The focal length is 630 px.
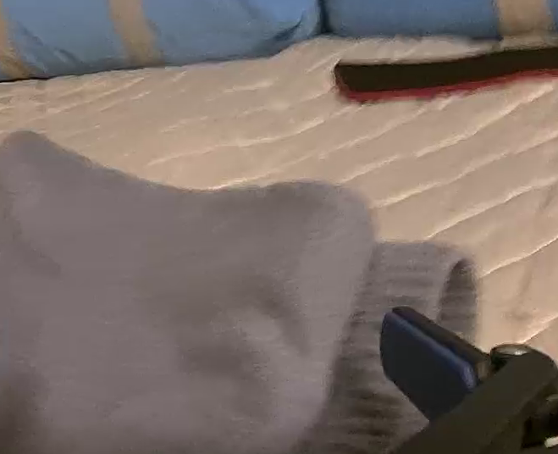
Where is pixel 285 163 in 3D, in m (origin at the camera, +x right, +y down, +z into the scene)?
(0.004, -0.041, 0.408)

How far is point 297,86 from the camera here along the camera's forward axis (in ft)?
1.626

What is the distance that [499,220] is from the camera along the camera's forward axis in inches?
11.68

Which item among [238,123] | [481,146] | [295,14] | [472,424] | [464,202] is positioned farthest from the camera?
[295,14]

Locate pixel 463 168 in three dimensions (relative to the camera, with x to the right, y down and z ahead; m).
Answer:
(0.107, -0.031, 0.351)

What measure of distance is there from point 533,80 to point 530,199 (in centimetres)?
14.6

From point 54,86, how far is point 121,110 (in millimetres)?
170

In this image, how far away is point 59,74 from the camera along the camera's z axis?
0.713 metres

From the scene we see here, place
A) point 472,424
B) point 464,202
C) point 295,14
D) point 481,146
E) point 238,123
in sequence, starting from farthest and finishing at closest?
1. point 295,14
2. point 238,123
3. point 481,146
4. point 464,202
5. point 472,424

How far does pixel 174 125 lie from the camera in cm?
49.4

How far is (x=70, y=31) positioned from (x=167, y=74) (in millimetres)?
137

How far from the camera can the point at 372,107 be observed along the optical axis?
0.446 m

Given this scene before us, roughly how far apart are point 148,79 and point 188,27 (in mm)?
70

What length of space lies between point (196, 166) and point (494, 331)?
9.72 inches

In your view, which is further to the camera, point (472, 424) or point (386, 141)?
point (386, 141)

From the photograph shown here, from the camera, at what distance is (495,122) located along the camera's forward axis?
0.387 m

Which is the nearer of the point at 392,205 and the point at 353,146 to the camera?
the point at 392,205

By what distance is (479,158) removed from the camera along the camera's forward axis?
35.5 cm

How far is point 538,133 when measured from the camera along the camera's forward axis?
0.361 metres

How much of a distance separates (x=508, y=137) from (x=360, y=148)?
9.6cm

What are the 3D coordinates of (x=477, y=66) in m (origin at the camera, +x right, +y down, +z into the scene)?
(0.149, -0.114, 0.438)

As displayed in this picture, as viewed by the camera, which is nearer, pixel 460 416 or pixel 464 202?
pixel 460 416

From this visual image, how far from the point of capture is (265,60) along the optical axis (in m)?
0.554
